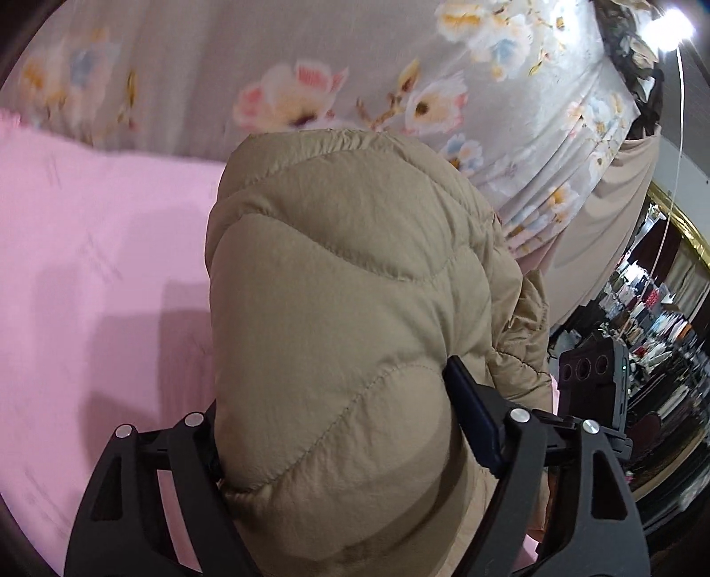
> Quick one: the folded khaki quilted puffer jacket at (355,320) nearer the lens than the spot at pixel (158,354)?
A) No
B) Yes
B
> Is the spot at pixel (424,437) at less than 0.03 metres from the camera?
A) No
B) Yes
A
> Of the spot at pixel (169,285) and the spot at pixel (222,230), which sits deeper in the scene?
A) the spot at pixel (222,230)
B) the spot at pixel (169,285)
B
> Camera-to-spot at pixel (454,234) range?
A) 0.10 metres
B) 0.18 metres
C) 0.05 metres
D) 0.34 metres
A
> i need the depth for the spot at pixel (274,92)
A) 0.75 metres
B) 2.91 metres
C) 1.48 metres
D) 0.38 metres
D
